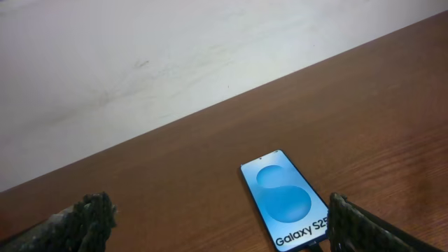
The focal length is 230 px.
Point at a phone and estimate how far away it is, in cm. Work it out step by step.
Pixel: (292, 209)
Opposite edges: (259, 212), (312, 189)
Size in pixels = √((312 − 259)² + (212 − 189)²) = 58 px
Physical size ≈ 7.4 cm
Distance from the camera = focal length × physical size ÷ size in pixels = 230 × 7.4 ÷ 58 = 29.3 cm
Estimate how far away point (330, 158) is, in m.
0.33
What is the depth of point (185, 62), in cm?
57.3
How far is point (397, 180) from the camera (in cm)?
26.9
